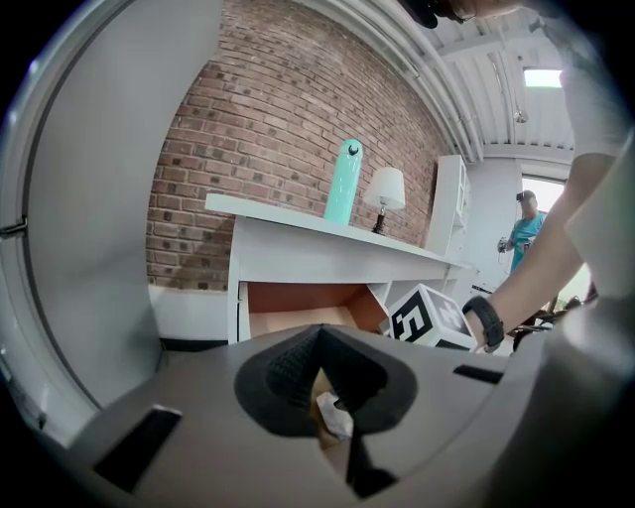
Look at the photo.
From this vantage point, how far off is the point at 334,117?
67.1 cm.

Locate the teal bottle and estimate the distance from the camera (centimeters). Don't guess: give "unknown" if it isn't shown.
344,182, 31.6 cm

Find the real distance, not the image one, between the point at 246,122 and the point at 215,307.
86.4 cm.

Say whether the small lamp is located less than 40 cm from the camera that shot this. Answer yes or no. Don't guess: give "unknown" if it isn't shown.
No.

